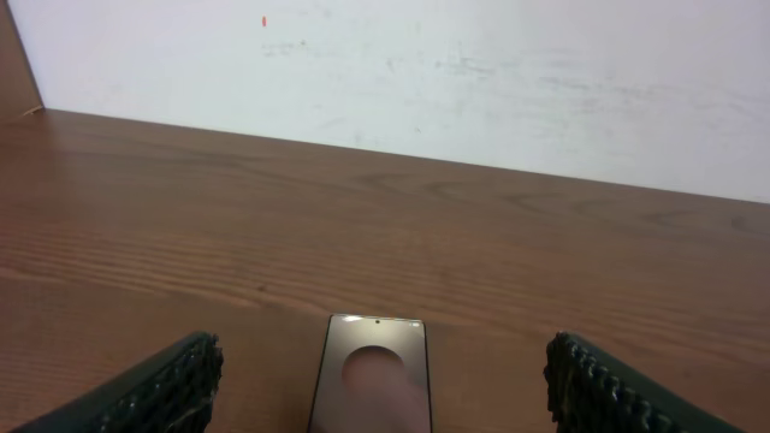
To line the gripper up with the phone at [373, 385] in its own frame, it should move 0.4 inches left and 5.9 inches down.
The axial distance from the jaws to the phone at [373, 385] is 4.7 inches.
